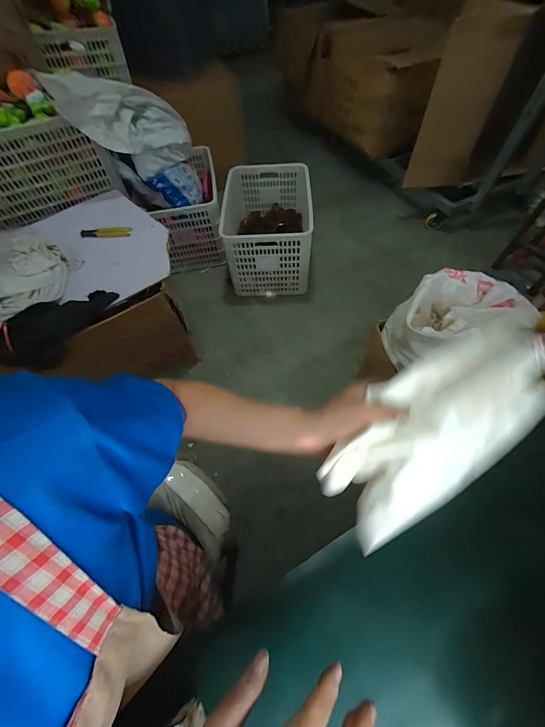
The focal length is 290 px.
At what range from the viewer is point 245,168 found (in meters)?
1.630

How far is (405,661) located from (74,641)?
37.1 centimetres

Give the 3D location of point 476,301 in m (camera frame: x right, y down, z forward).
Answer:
(0.565, -0.171, 0.800)

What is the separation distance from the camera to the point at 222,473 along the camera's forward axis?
1.190 m

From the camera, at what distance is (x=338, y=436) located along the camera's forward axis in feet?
1.104

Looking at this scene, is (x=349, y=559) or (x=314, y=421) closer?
(x=314, y=421)

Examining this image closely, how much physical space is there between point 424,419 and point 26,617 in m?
0.360

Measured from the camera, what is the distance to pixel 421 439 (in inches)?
12.48

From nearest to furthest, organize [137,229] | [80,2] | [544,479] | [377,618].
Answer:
[377,618] < [544,479] < [137,229] < [80,2]

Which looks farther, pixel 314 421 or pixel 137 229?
pixel 137 229

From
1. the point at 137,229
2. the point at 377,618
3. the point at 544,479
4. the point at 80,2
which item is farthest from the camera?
the point at 80,2

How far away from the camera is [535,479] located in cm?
47.4

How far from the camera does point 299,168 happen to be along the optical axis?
1585 mm

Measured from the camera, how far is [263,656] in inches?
9.92

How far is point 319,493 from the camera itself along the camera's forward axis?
3.549 ft

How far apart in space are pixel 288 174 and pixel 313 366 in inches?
43.63

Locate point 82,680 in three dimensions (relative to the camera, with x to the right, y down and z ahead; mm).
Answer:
(-123, 206, 188)

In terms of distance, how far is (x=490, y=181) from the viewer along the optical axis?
5.291 feet

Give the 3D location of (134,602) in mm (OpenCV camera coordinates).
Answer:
(-112, 194, 235)

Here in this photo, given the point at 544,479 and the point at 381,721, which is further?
the point at 544,479

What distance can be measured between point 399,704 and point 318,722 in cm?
18.9

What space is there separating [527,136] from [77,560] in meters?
2.628

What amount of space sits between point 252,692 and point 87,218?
170.5 cm
